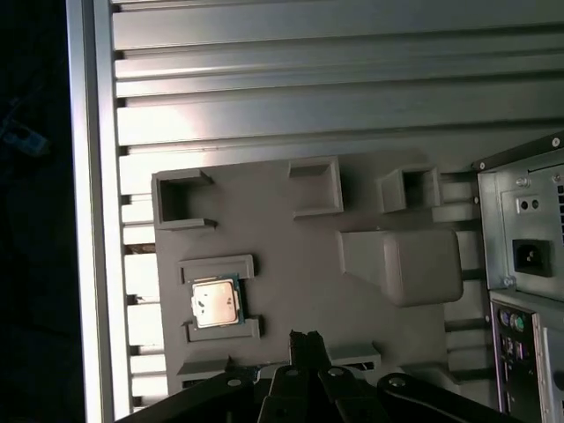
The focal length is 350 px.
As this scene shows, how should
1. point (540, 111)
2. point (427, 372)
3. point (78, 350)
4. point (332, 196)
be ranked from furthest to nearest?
point (78, 350)
point (540, 111)
point (427, 372)
point (332, 196)

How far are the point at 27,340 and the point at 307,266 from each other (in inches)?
45.90

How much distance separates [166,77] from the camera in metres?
0.284

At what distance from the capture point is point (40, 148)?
108.7 cm

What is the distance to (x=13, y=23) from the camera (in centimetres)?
111.9

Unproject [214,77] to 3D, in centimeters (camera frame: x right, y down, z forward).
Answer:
(-5.4, -11.5, 28.4)

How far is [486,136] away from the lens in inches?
11.13

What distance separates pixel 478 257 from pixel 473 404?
217 mm

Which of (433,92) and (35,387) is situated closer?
(433,92)

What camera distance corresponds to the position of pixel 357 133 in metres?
0.284

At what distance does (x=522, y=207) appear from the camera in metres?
0.247

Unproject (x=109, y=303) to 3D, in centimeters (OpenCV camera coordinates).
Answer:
(-13.5, 6.8, 27.4)

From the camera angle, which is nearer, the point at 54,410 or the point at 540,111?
the point at 540,111

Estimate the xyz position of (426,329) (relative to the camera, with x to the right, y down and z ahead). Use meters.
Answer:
(0.114, 0.086, 0.270)

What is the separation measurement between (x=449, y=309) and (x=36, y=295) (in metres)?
1.192

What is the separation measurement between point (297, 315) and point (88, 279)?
6.58 inches

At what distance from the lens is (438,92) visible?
285mm

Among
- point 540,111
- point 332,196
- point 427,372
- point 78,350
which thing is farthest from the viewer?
point 78,350

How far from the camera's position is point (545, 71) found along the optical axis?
0.286 metres

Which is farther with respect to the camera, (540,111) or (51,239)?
(51,239)

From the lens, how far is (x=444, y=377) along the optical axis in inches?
9.80

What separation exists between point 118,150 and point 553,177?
0.311m

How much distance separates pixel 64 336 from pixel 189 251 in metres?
1.038
